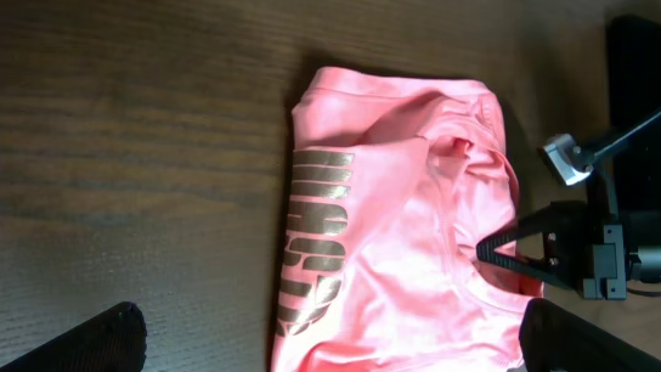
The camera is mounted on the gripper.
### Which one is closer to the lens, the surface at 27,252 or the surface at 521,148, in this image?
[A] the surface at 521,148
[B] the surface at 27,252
B

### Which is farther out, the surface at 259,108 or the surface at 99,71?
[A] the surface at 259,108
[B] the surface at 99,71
A

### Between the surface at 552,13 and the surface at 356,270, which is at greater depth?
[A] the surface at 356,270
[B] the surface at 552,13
B

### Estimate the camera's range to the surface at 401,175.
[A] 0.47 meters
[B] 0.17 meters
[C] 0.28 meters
C

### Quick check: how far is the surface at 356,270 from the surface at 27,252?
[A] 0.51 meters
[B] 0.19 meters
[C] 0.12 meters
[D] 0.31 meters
B

